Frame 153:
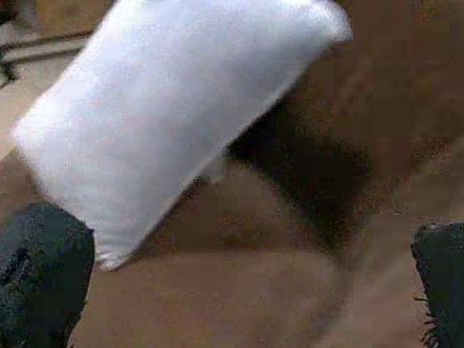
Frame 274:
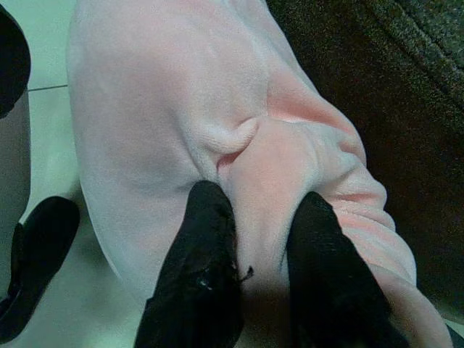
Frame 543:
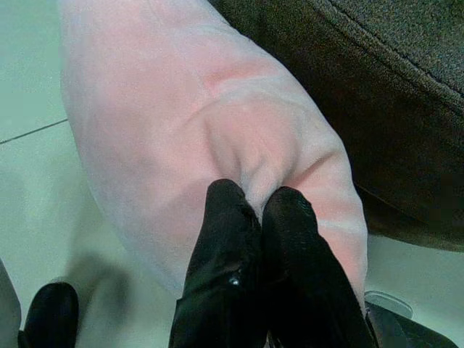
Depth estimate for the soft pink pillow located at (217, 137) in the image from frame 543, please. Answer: 11.2 centimeters
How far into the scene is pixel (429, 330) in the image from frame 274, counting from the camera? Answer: 7.3 centimeters
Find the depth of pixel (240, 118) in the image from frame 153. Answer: 57.2 centimeters
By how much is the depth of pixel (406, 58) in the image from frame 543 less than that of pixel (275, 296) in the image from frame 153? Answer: 47.2 centimeters
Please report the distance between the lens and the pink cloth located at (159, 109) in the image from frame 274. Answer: 9.5 centimeters
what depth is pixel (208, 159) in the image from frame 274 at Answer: 9.0 centimeters
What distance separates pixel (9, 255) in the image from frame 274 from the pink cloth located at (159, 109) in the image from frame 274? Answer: 45.2 centimeters
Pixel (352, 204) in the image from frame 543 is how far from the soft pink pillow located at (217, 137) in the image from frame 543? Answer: 6.3 centimeters
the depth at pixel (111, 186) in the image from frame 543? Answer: 14.6 centimeters
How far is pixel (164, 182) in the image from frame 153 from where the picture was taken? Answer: 58.7 centimeters
